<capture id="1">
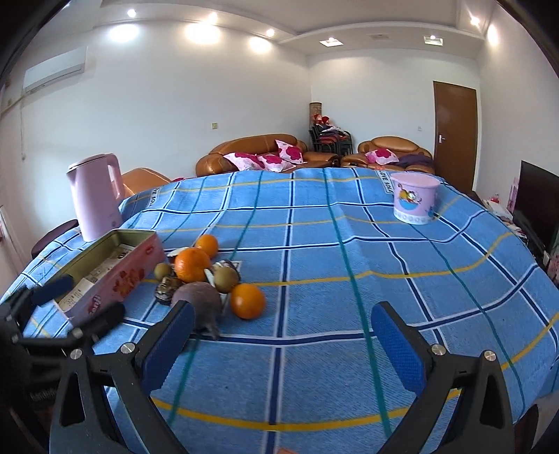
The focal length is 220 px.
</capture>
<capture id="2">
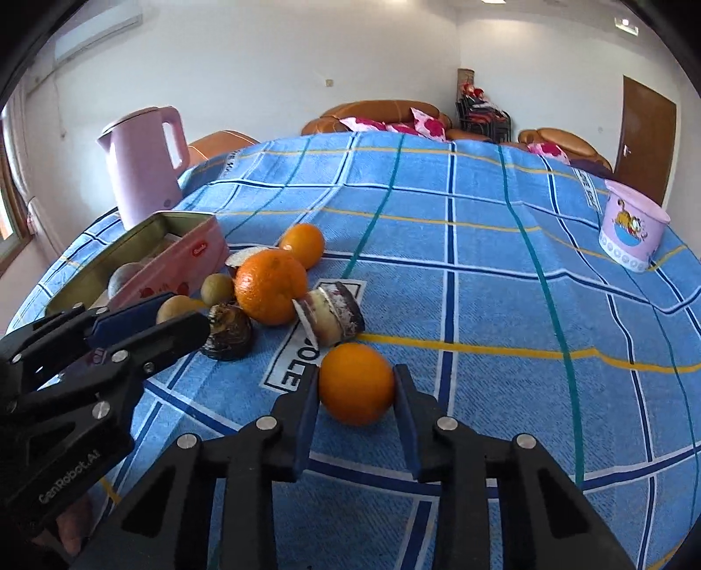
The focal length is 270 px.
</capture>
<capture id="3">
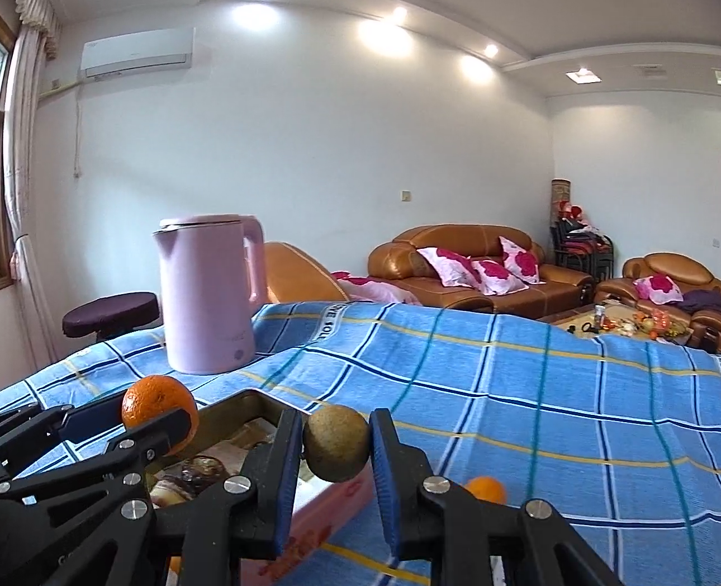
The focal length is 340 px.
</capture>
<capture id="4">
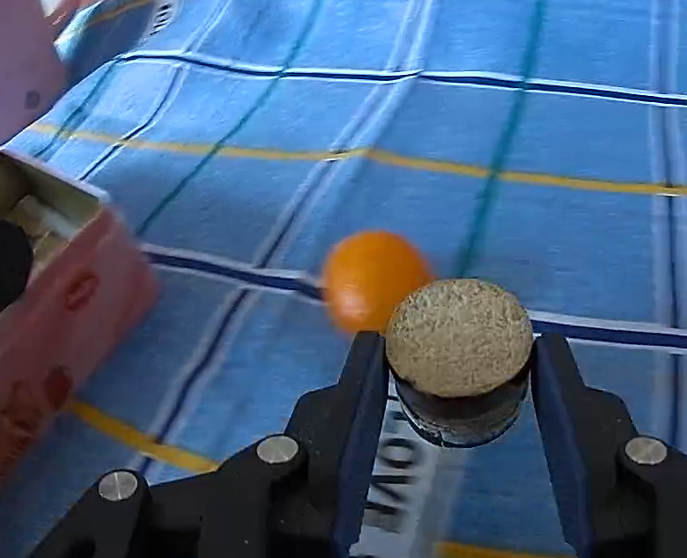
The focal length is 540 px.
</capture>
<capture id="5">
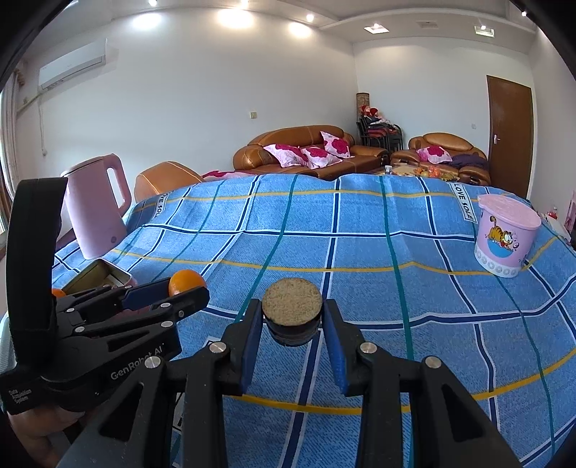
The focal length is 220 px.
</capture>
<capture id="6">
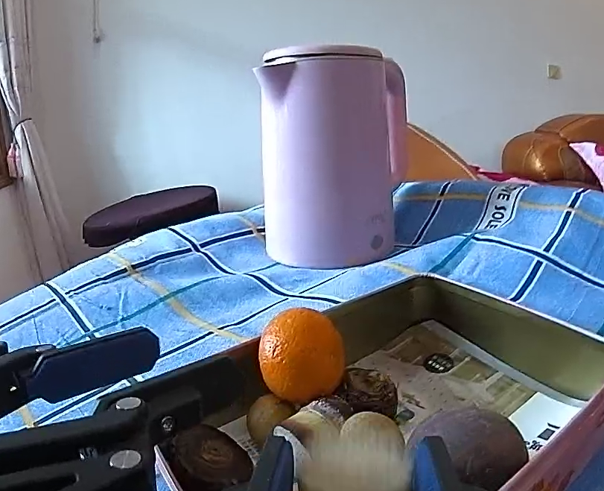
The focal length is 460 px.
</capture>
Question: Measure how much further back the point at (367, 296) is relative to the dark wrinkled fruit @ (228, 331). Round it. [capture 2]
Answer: 0.04 m.

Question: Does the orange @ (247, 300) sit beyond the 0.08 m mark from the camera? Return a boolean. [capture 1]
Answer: True

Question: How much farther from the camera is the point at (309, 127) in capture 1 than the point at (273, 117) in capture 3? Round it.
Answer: 1.82 m.

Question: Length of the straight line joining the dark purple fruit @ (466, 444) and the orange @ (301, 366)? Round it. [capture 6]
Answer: 0.09 m.

